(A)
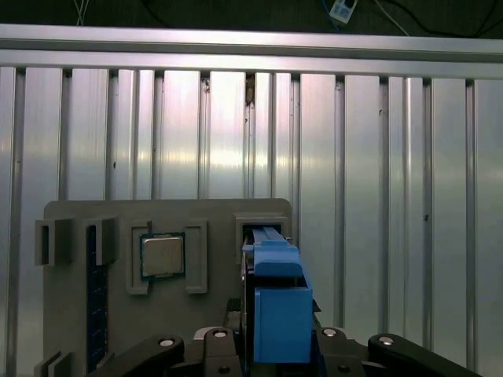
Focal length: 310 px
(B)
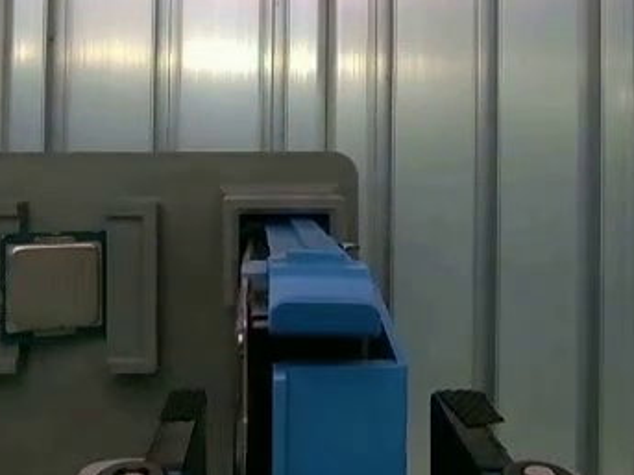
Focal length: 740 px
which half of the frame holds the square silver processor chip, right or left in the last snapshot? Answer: left
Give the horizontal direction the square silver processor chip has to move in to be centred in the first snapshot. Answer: right
